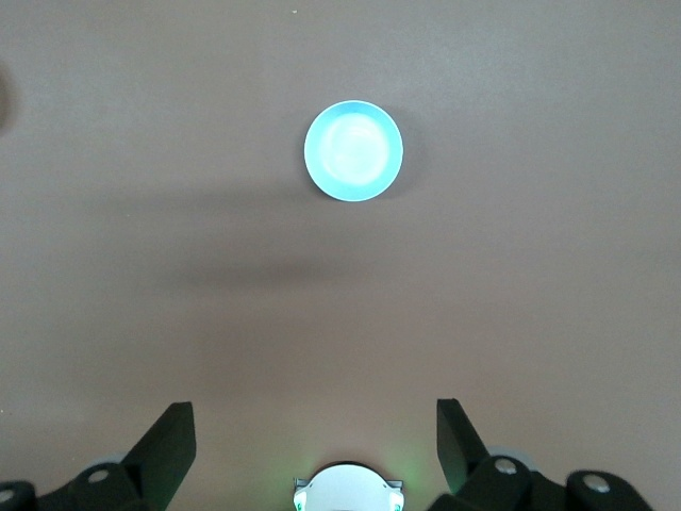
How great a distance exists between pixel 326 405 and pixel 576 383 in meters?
0.385

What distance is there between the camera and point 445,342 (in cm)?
61.0

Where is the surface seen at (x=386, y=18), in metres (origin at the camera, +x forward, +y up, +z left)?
(0.485, 0.283, -0.052)

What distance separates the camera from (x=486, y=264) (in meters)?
0.570

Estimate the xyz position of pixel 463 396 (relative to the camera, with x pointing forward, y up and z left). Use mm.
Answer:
(637, -216, -186)

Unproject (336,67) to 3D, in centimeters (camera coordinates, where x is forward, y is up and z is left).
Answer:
(50.5, 23.3, 0.8)

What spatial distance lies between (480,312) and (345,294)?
19.6 cm

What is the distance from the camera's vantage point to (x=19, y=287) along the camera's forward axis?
624mm

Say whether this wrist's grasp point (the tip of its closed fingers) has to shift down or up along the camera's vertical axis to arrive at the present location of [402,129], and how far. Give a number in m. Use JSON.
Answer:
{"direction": "up", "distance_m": 0.222}

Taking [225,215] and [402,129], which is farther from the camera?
[225,215]

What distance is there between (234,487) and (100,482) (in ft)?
2.380

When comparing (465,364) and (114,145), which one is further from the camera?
(465,364)

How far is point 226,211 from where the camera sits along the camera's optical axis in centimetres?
56.9

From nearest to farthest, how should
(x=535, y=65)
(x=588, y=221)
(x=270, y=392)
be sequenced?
(x=535, y=65), (x=588, y=221), (x=270, y=392)

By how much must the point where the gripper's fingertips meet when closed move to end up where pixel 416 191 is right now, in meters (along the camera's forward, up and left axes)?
(0.382, 0.147, -0.108)

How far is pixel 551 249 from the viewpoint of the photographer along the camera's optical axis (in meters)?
0.558

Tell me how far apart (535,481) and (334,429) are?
0.615 meters

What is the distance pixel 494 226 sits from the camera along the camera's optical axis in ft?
1.814

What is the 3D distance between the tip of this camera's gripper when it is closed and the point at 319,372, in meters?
0.489

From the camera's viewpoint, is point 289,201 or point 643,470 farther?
point 643,470

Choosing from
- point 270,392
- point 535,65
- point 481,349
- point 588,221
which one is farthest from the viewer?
point 270,392

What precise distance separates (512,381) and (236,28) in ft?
2.036

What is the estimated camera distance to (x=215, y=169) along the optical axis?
0.552 metres

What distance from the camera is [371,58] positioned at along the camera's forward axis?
0.499 meters

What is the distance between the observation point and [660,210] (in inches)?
20.97

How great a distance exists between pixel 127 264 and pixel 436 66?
0.506 meters

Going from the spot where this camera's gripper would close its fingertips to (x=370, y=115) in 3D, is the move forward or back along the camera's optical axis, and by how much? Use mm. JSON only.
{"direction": "forward", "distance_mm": 342}
